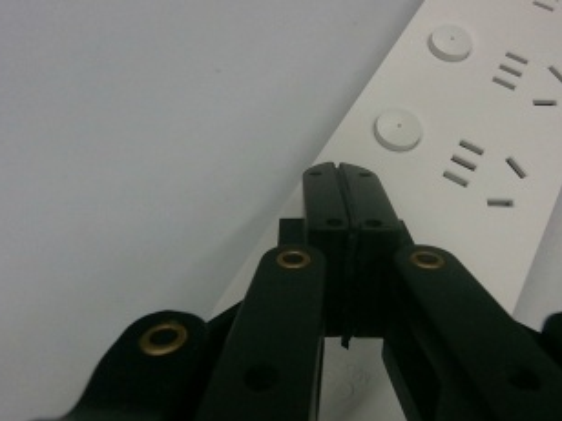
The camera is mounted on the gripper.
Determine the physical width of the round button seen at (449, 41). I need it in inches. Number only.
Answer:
0.6
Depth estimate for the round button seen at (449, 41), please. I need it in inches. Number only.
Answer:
5.4
